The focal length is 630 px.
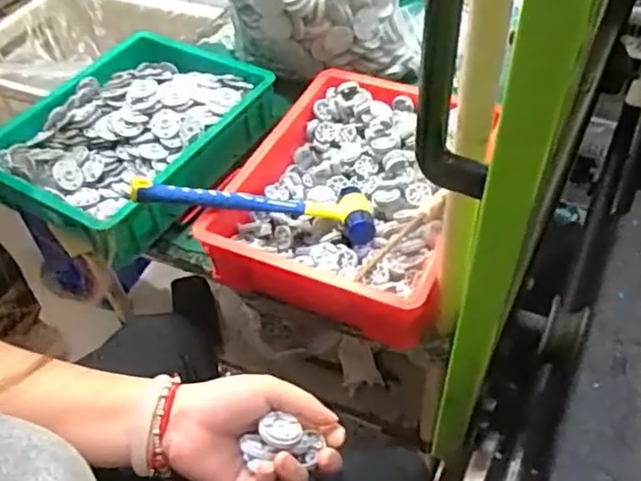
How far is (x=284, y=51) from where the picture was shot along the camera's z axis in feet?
3.00

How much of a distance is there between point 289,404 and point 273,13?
23.66 inches

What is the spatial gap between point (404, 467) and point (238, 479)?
0.15 meters

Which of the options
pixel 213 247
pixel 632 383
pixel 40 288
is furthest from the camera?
pixel 40 288

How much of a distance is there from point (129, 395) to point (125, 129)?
0.52 m

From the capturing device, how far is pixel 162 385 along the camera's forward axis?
17.28 inches

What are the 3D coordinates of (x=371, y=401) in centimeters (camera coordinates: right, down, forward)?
(7.3, 23.2, 90.6)

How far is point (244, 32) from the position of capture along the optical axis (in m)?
0.92

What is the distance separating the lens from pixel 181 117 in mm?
853

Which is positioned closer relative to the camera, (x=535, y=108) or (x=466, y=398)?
(x=535, y=108)

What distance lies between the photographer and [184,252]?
2.587ft

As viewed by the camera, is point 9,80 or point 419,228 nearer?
point 419,228

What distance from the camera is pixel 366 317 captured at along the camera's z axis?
2.172 feet

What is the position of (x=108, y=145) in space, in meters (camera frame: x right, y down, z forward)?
(-0.290, -0.129, 0.858)

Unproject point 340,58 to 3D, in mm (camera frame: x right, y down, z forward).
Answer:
(29, -261, 900)

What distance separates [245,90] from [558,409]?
1.906 feet

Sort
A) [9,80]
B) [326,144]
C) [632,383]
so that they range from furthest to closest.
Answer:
[9,80] → [326,144] → [632,383]

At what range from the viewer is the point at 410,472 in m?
0.51

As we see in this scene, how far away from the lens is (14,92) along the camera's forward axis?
4.032ft

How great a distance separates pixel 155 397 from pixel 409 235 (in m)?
0.37

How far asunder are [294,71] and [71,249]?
0.41 m

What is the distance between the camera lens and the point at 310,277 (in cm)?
63.7

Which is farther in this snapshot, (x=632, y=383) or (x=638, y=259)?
(x=638, y=259)
